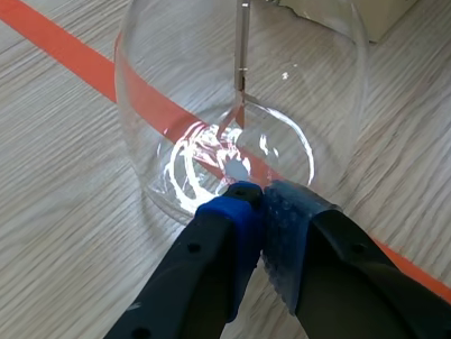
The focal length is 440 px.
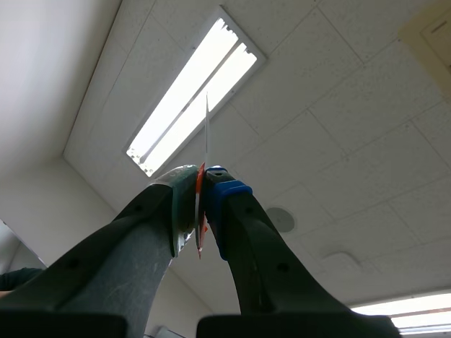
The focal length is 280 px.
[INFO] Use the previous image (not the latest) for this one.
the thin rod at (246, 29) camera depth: 12.5 cm
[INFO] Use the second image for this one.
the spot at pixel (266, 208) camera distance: 165.4 cm
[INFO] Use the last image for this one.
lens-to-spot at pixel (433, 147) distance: 110.3 cm
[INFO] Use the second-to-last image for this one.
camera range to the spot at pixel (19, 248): 18.6 cm
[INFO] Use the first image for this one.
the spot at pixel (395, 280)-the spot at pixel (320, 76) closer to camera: The spot at pixel (395, 280)
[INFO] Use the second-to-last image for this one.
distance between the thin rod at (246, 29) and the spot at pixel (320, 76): 3.4 cm
